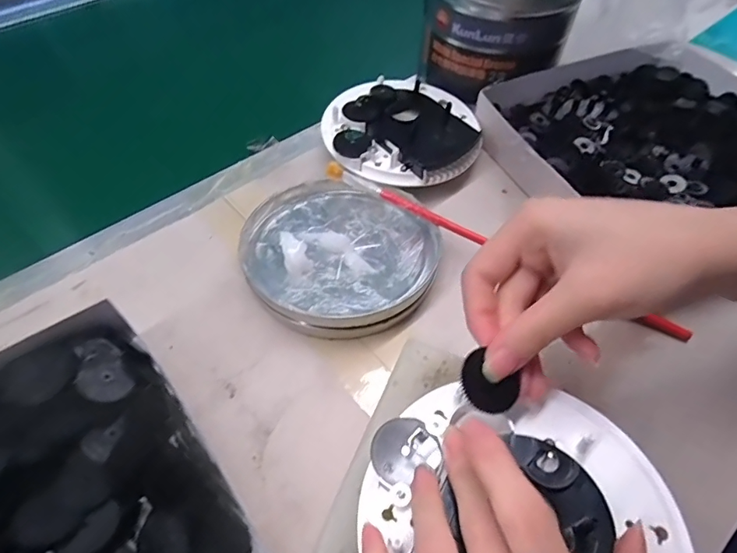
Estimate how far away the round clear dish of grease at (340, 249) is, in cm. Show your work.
Edge pixels: (238, 255), (441, 255)
Physical size ≈ 13.6 cm
Apparent size = 441 - 238 = 203 px
Focal length ≈ 450 px
Distance = focal length × physical size / apparent size = 450 × 13.6 / 203 = 30.1 cm
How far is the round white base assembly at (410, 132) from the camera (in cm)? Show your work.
Edge pixels: (321, 132), (481, 132)
Physical size ≈ 12.8 cm
Apparent size = 481 - 321 = 160 px
Distance = focal length × physical size / apparent size = 450 × 12.8 / 160 = 36.0 cm
